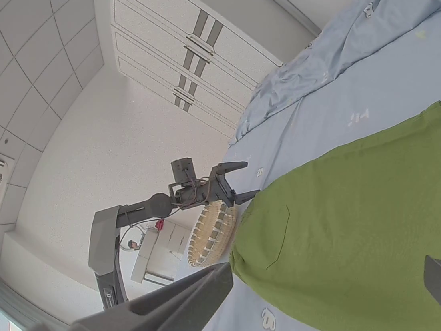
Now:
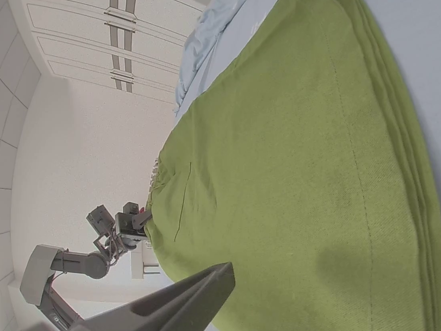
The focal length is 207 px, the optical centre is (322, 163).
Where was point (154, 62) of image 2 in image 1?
[218, 94]
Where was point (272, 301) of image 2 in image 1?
[388, 304]
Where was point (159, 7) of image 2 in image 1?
[238, 50]
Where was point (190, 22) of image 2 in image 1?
[262, 70]
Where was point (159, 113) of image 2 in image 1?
[207, 138]
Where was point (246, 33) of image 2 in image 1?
[343, 115]
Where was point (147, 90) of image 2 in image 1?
[203, 116]
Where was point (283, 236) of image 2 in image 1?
[400, 267]
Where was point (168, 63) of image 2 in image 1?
[231, 98]
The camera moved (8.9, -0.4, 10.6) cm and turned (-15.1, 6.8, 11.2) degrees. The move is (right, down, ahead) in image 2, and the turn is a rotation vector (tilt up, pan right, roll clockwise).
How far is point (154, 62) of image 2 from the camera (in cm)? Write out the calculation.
Match in image 1: (218, 94)
Lens distortion: too large to triangulate
Depth by eye ≈ 129.1 cm
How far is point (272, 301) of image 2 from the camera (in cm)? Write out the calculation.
Match in image 1: (388, 304)
Lens distortion: too large to triangulate
Depth by eye ≈ 10.1 cm
